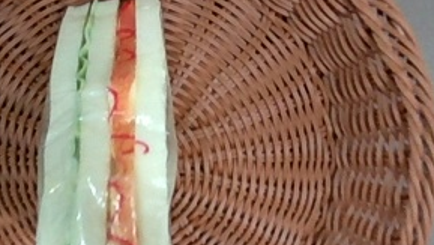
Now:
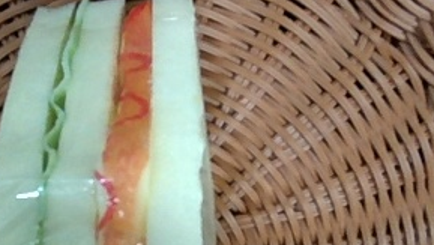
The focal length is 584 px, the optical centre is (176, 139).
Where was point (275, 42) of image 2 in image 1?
[210, 22]
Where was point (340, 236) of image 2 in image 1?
[258, 141]
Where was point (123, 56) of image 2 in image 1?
[119, 30]
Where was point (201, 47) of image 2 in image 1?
[165, 26]
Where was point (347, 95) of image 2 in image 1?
[257, 52]
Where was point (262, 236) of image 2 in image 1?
[209, 142]
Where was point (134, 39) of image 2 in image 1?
[125, 21]
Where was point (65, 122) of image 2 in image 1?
[88, 65]
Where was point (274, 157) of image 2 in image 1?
[213, 91]
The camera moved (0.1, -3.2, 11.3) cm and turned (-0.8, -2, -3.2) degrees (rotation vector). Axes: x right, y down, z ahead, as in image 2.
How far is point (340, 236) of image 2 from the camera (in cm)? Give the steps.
Match in image 1: (258, 141)
Lens distortion: small
Corrected for the turn = (258, 141) rotated by (0.8, 2, 3.2) degrees = (279, 138)
Parallax in y = 138 - 236 = -98 px
Pixels from centre = 138 - 139 = -1 px
Depth = (focal length * move down - pixels from centre * move ahead) / parallax = (584 * (-3.2) - (-1) * 11.3) / (-98) = (-1868.8 - (-11.3)) / (-98) = -1857.5 / (-98) = 19.0 cm
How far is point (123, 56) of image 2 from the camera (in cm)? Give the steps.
Match in image 1: (119, 30)
Lens distortion: small
Corrected for the turn = (119, 30) rotated by (0.8, 2, 3.2) degrees = (146, 19)
Parallax in y = 19 - 56 = -37 px
Pixels from centre = 19 - 139 = -120 px
Depth = (focal length * move down - pixels from centre * move ahead) / parallax = (584 * (-3.2) - (-120) * 11.3) / (-37) = (-1868.8 - (-1356)) / (-37) = -512.8 / (-37) = 13.9 cm
